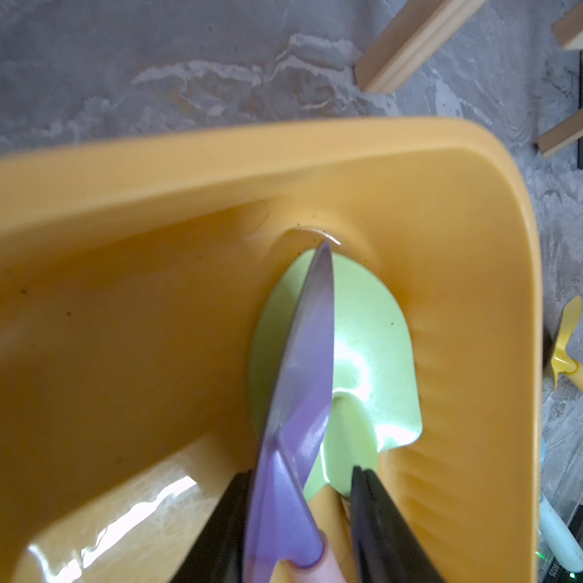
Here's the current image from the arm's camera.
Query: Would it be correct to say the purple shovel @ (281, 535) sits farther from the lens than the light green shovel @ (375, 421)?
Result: no
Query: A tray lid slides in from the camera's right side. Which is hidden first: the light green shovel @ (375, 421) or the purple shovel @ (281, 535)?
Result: the light green shovel
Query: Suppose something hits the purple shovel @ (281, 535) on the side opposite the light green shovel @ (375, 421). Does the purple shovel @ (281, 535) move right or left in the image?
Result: right
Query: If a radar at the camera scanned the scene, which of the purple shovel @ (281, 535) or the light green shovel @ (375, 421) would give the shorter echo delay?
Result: the purple shovel
